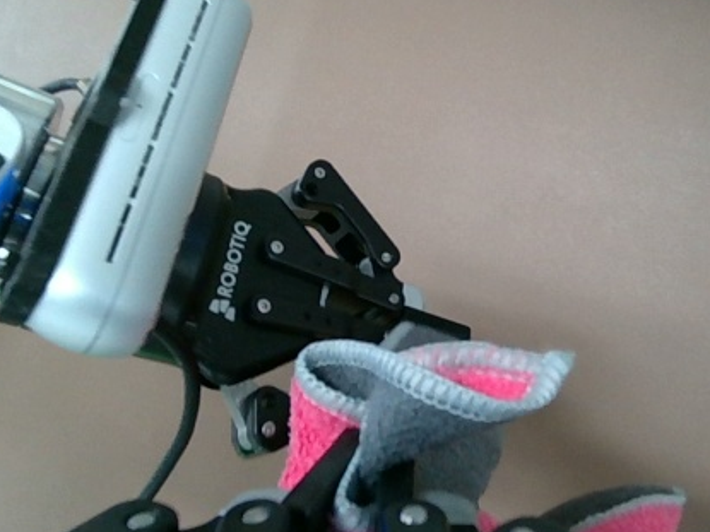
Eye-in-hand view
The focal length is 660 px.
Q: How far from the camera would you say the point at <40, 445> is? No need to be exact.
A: Roughly 72 cm.
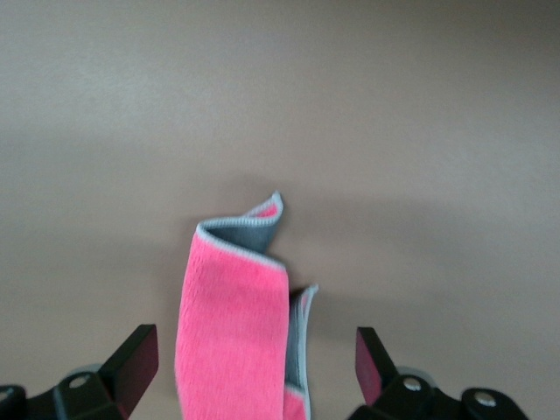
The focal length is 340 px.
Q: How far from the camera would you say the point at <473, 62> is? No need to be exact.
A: Roughly 24 cm.
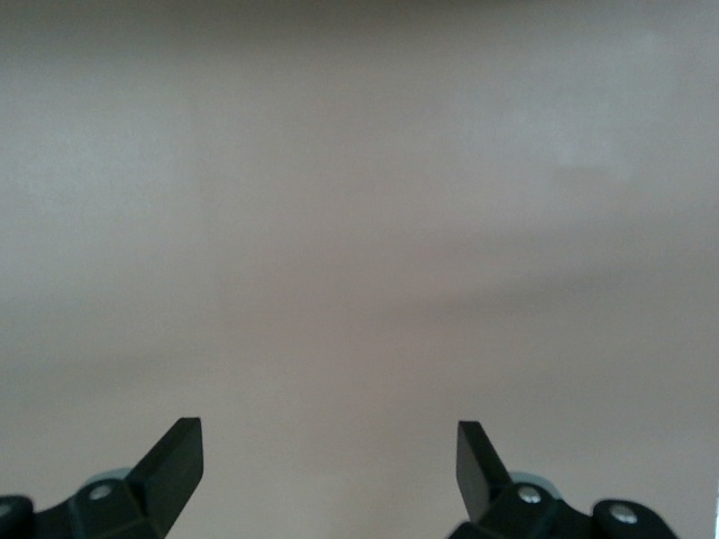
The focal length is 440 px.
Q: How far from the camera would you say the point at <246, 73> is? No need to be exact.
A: Roughly 53 cm.
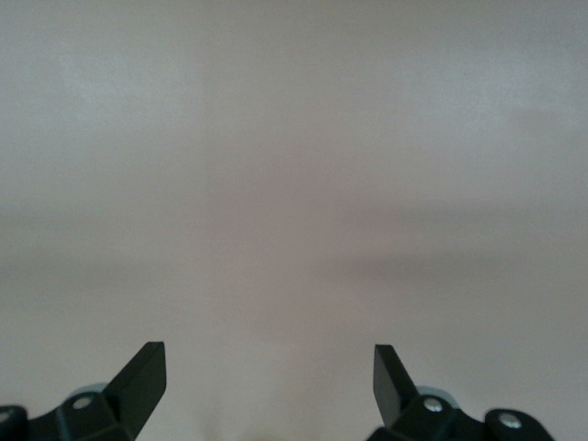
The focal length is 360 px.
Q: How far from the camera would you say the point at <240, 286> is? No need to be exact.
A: Roughly 59 cm.
